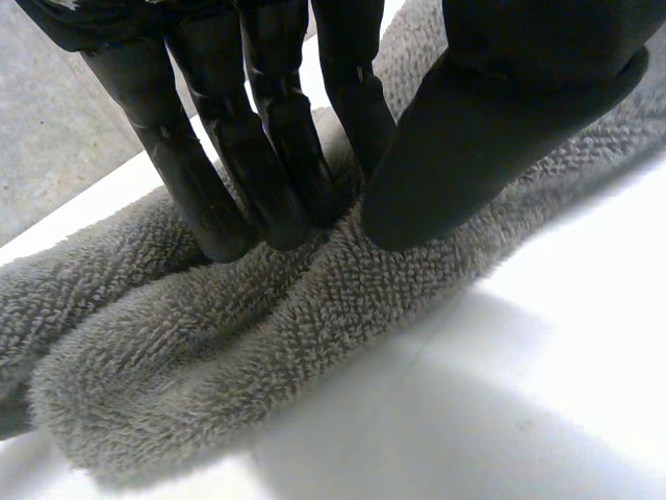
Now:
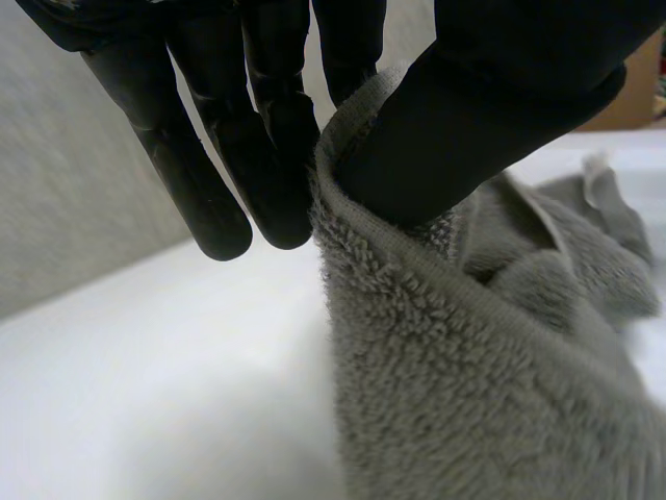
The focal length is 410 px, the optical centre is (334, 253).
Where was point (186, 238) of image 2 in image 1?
hidden
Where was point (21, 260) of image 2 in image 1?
out of view
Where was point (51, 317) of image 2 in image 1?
[24, 247]
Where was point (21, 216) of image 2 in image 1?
out of view
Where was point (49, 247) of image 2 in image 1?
out of view
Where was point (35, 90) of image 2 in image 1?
out of view
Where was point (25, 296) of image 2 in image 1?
out of view
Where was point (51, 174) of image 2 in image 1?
out of view
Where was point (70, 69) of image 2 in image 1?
out of view
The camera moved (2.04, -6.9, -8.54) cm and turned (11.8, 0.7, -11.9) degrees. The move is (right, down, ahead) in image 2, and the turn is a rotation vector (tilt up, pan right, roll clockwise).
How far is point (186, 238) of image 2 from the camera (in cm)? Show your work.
In image 1: hidden, so can't triangulate
Depth by eye ≈ 67.6 cm
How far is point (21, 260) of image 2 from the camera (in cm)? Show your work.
In image 1: out of view, so can't triangulate
Depth by eye ≈ 54.3 cm
